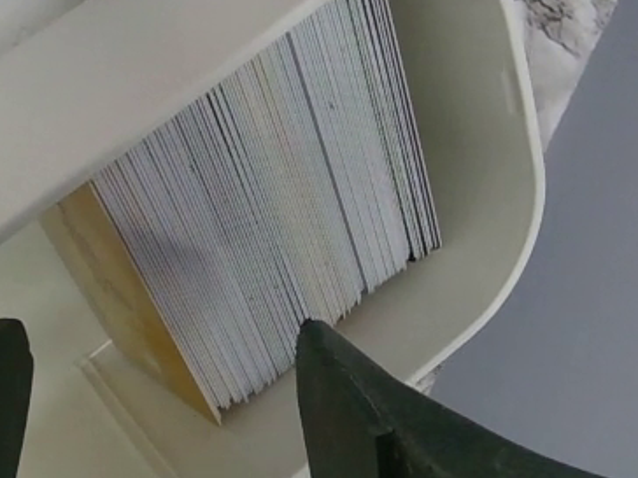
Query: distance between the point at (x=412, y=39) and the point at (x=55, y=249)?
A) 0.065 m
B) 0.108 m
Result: B
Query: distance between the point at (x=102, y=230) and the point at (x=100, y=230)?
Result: 0.002 m
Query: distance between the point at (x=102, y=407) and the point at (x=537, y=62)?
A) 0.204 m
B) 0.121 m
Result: A
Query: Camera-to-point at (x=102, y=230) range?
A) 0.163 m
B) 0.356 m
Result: A
